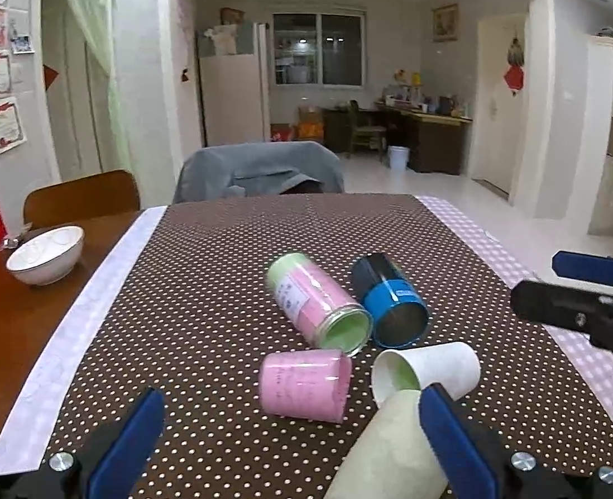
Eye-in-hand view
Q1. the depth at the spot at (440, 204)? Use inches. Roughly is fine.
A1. 31 inches

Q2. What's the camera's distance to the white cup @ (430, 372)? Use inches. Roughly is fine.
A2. 10 inches

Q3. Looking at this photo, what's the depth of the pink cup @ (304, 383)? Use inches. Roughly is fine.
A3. 10 inches

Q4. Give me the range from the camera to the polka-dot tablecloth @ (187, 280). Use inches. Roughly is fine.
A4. 19 inches

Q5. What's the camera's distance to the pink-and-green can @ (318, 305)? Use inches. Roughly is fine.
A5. 13 inches

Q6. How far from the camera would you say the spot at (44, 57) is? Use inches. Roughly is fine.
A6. 59 inches

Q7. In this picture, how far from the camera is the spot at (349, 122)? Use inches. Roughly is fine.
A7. 178 inches

